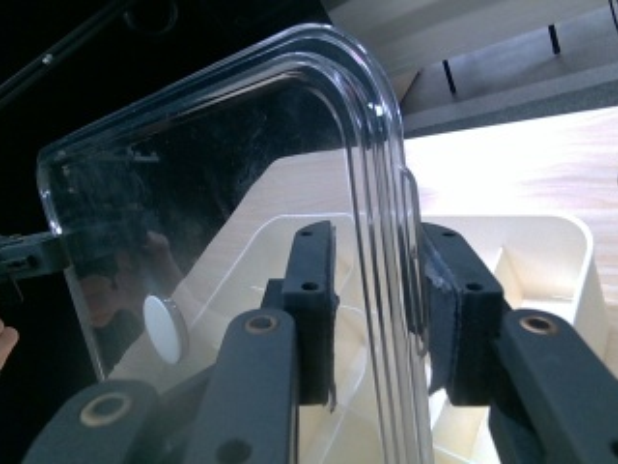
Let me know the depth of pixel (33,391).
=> About 1.21 m
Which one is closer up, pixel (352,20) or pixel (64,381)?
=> Pixel (64,381)
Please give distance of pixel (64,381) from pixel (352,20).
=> About 1.54 m
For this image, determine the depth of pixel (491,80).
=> About 1.67 m
